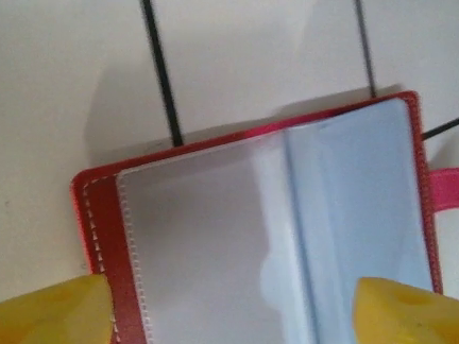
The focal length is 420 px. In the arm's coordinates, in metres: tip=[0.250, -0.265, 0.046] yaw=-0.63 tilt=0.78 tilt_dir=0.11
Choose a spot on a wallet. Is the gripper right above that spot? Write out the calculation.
Wallet: pixel (232, 243)
Going straight down, the gripper lands at: (167, 269)
Error right in the image: about 0.022 m
Error up in the image: about 0.005 m
Image right, in the arm's axes = (cos(yaw), sin(yaw)) = (cos(-0.63), sin(-0.63)) = (0.808, -0.589)
Image up, in the arm's axes = (-sin(yaw), cos(yaw)) = (0.589, 0.808)
Move = error right * image right + error up * image up = 0.022 * (0.808, -0.589) + 0.005 * (0.589, 0.808) = (0.021, -0.009) m
Goal = tip + move = (0.250, -0.265) + (0.021, -0.009) = (0.271, -0.274) m
Length of the move = sqrt(0.021^2 + (-0.009)^2) = 0.023 m
Lined up (within 0.02 m)? 0.023 >= 0.02, so no
